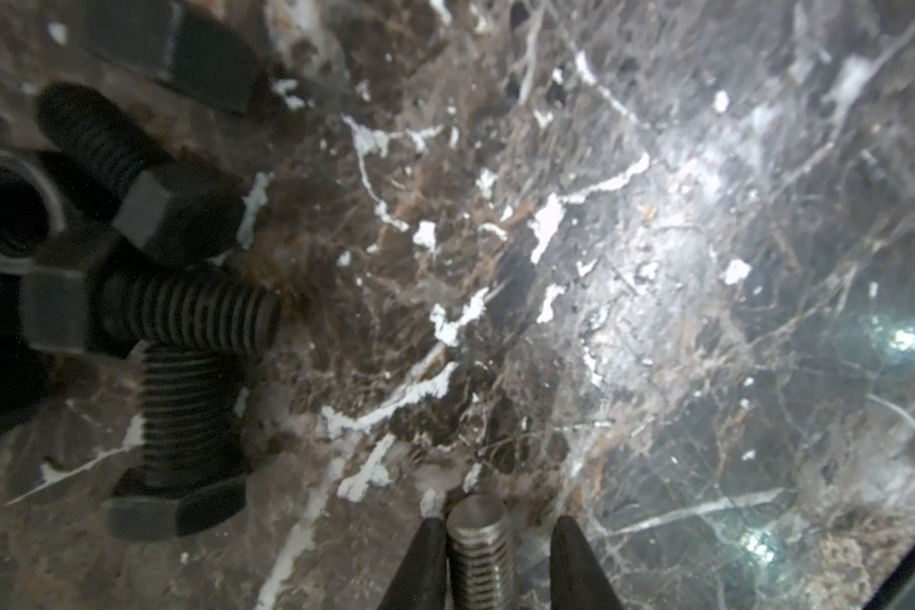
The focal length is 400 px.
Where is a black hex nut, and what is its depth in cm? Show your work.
Pixel: (145, 29)
Opposite edges: (153, 79), (187, 2)
Span in pixels = √((187 − 153)² + (79 − 2)²) = 84 px
True span ≈ 1.1 cm
Depth = focal length × true span / span in pixels = 400 × 1.1 / 84 = 5.2 cm
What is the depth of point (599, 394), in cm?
9.4
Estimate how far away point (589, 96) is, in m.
0.079
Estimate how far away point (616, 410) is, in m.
0.095
